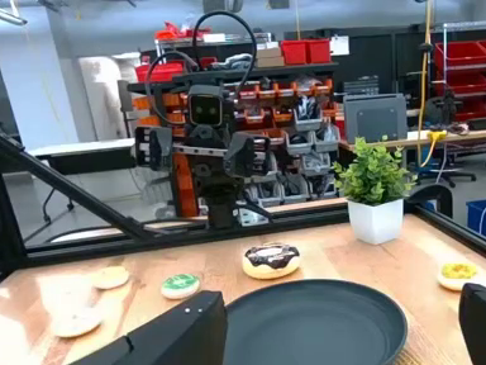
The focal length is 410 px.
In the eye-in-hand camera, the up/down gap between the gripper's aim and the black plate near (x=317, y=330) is 18.7 centimetres down.
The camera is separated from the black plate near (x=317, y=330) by 42.0 centimetres.
